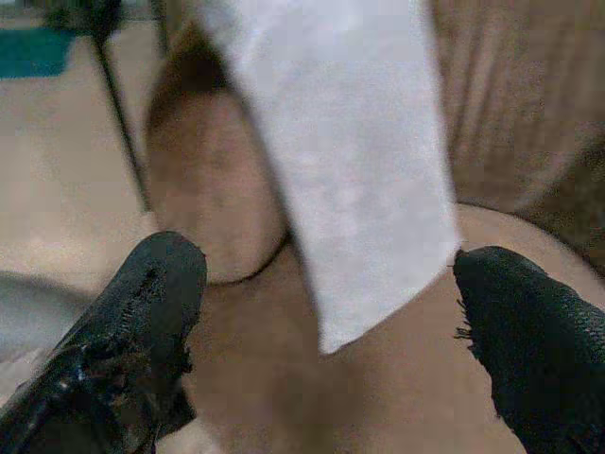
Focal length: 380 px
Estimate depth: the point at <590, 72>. ~21 in
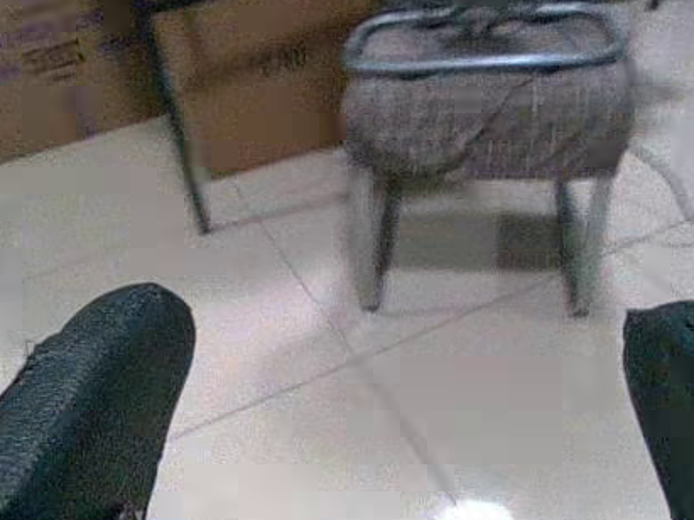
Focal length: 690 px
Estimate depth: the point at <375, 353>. ~44 in
